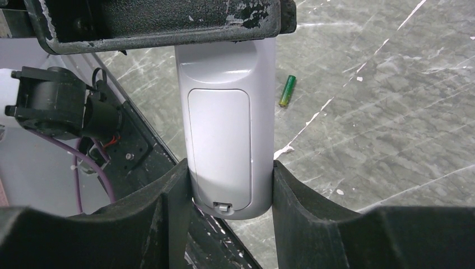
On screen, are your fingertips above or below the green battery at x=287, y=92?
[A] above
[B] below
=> B
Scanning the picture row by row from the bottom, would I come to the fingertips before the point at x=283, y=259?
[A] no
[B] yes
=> A
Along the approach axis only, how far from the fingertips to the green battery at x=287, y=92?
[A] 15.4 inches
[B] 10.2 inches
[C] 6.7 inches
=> C
